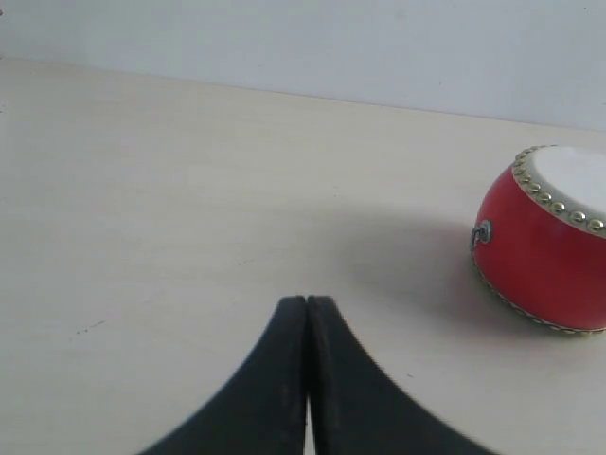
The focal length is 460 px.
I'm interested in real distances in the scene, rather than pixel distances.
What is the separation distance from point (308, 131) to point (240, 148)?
3.83 inches

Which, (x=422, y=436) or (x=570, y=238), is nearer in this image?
(x=422, y=436)

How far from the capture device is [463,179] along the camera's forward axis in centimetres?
52.6

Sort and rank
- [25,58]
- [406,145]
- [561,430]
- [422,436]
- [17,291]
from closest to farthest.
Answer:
1. [422,436]
2. [561,430]
3. [17,291]
4. [406,145]
5. [25,58]

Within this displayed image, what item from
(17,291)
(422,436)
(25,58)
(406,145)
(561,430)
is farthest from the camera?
(25,58)

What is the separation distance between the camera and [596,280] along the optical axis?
30.1 centimetres

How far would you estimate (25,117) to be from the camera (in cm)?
50.9

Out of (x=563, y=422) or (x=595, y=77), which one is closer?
(x=563, y=422)

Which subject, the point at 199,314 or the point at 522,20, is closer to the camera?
the point at 199,314

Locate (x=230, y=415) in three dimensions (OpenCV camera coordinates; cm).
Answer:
(-1.0, 3.0, 6.8)

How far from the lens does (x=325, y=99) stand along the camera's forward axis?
0.66 m

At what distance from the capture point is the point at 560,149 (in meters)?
0.36

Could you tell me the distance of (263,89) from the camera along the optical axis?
26.17 inches

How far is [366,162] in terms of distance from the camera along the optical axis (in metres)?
0.53

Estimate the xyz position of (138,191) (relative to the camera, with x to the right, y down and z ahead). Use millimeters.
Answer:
(-149, -13, 428)

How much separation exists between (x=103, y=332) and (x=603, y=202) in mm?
335

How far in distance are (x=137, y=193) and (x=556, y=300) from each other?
348 millimetres

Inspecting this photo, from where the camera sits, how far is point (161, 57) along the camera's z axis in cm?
64.0

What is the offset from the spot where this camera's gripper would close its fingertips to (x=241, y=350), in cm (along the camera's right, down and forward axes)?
(-4.1, 6.2, 18.6)

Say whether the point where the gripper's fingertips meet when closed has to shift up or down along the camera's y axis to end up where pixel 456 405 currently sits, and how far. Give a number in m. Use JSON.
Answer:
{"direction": "down", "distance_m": 0.092}

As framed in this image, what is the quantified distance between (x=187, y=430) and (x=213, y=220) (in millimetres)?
351

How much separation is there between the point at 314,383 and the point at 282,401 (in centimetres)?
2.2

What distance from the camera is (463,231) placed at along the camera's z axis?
44.4cm

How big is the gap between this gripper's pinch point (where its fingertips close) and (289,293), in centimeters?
23.4

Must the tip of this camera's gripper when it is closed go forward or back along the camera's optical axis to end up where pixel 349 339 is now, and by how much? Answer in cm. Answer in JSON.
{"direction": "back", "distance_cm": 2.7}

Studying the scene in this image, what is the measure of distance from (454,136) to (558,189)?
316 millimetres

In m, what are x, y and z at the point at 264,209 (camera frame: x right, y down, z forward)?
(-0.034, 0.002, 0.432)
